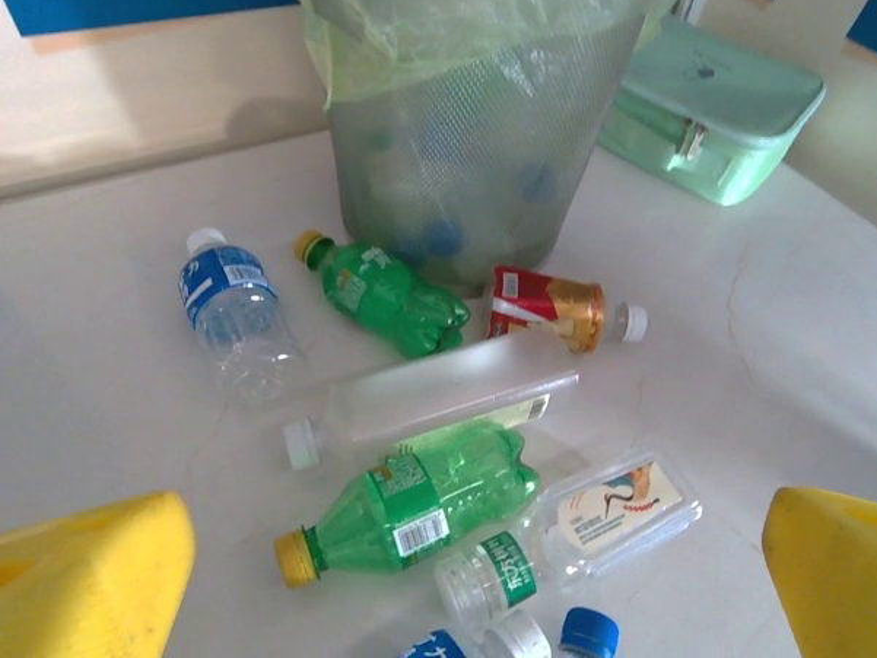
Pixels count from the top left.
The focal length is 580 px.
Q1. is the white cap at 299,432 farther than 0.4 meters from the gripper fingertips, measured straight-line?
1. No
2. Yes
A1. 1

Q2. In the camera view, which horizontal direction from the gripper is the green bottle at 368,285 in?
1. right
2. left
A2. 2

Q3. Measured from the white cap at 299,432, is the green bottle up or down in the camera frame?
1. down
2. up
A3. 2

